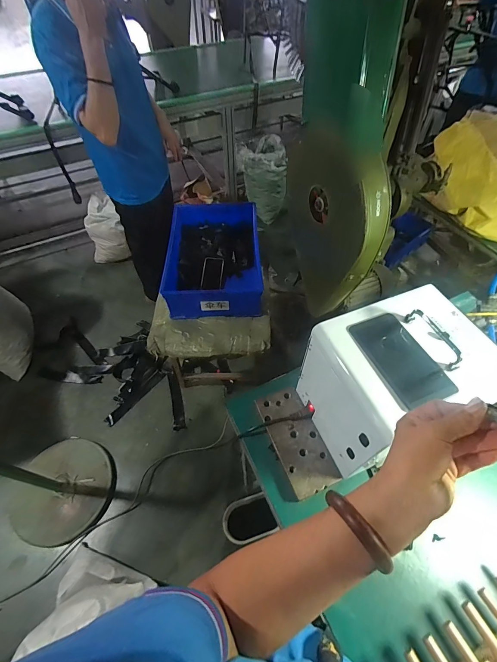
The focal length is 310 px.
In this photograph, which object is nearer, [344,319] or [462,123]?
[344,319]

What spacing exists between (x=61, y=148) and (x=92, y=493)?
186.6cm

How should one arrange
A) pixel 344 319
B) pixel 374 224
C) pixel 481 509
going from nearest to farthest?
pixel 344 319 < pixel 481 509 < pixel 374 224

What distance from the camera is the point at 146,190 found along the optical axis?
1.400 meters

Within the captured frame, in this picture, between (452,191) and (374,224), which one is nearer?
(374,224)

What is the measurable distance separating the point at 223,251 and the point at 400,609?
3.963ft

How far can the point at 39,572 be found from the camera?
1264 mm

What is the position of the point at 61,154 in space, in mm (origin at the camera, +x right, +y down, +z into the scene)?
(-1092, -1029, 1799)

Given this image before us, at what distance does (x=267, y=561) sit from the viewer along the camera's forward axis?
0.969 feet

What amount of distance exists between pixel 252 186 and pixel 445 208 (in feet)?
5.186

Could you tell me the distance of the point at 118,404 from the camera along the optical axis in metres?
1.673

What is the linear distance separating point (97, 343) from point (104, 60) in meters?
1.410

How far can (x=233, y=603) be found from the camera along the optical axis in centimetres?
28.2

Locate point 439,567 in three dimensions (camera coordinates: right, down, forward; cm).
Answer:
(35.0, 43.3, 56.5)

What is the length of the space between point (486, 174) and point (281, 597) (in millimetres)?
1390

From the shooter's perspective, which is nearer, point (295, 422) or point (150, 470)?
point (295, 422)

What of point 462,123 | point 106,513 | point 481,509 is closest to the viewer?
point 481,509

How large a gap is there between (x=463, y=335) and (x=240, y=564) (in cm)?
47.4

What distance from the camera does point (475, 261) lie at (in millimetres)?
2156

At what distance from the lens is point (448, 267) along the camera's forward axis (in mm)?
2267

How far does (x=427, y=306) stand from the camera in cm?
54.8

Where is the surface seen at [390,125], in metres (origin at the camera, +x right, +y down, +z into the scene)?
(0.383, -0.554, 0.832)

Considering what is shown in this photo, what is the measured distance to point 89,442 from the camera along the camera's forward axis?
1.526m
